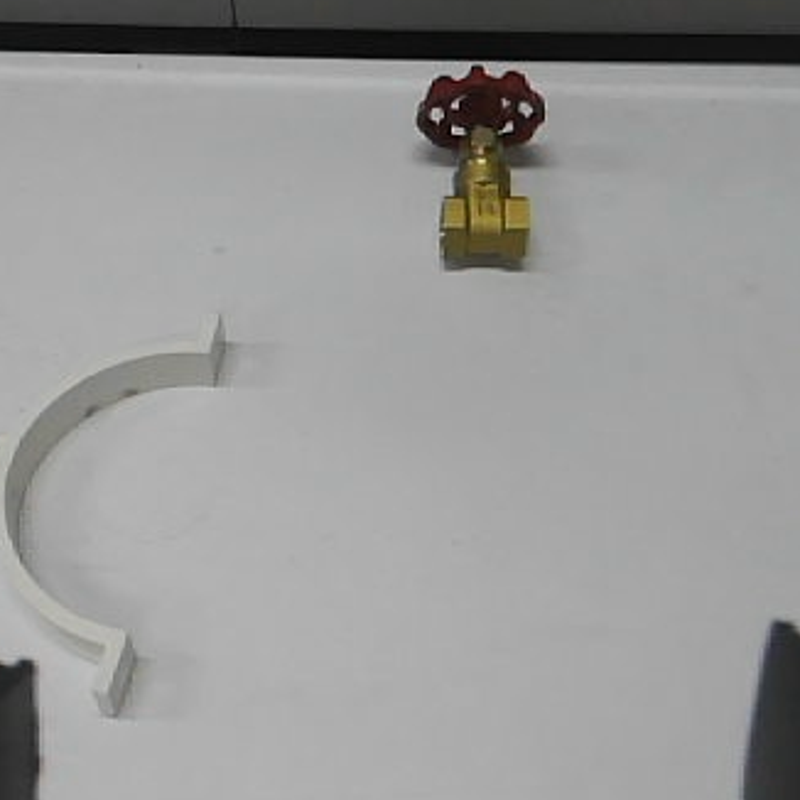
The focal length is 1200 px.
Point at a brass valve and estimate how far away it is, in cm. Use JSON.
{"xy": [477, 116], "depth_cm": 49.1}
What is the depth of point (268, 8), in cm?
53.6
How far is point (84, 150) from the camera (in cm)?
51.4
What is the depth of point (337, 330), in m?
0.465
